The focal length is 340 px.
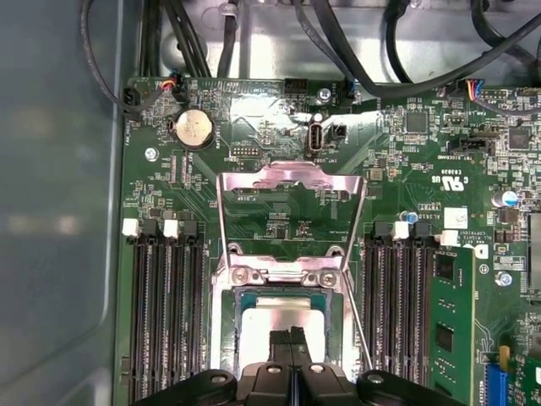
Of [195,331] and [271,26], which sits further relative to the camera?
[271,26]

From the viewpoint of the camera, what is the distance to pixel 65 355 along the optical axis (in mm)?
141

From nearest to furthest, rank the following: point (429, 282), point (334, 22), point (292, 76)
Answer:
point (334, 22), point (429, 282), point (292, 76)

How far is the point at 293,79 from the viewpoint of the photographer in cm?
18.3

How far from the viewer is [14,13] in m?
0.11

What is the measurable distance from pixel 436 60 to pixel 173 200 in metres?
0.18

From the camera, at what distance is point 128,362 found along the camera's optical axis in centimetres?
17.8

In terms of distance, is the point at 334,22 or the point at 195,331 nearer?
the point at 334,22

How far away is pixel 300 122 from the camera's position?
0.19 meters

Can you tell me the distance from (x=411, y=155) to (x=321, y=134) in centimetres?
5.5

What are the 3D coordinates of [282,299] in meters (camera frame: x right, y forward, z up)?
(0.007, 0.175, -0.048)

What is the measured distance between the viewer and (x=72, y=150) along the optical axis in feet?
0.47

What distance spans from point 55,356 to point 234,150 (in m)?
0.12

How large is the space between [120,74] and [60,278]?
11.1 cm

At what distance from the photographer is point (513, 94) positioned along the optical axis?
0.19 m

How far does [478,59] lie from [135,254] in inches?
8.17

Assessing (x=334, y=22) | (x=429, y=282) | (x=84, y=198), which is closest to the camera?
(x=334, y=22)

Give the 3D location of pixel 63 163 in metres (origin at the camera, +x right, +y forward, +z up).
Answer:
(-0.084, 0.137, 0.018)

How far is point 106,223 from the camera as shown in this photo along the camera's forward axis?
17.3cm

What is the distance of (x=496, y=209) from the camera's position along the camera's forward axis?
0.18 metres

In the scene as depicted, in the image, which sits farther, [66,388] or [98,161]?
[98,161]

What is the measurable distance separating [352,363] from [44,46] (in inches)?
7.85

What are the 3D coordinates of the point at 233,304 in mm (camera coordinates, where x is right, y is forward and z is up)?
(-19, 179, -52)
